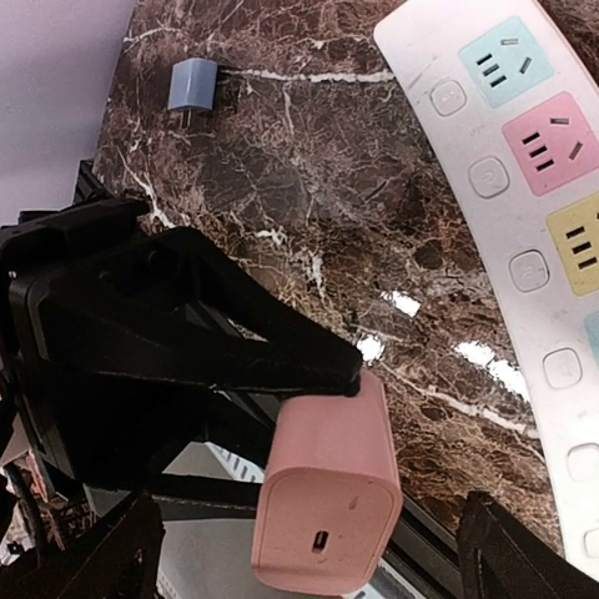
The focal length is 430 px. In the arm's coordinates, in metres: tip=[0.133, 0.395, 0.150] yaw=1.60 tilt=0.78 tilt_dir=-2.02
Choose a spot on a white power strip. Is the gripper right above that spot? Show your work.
White power strip: pixel (555, 196)
Going straight down, the gripper lands at: (312, 518)
Error right in the picture ≈ 0.030 m
Error up in the picture ≈ 0.085 m
Picture right, in the arm's axes = (cos(yaw), sin(yaw)) = (cos(1.60), sin(1.60)) = (-0.029, 1.000)
Picture up, in the arm's axes = (-sin(yaw), cos(yaw)) = (-1.000, -0.029)
Move = error right × picture right + error up × picture up = 0.030 × (-0.029, 1.000) + 0.085 × (-1.000, -0.029) = (-0.086, 0.028) m
New position = tip + move = (0.133, 0.395) + (-0.086, 0.028) = (0.047, 0.423) m
Distance to move = √((-0.086)² + 0.028²) = 0.090 m
Lined up (within 0.02 m)? 0.090 ≥ 0.02, so no
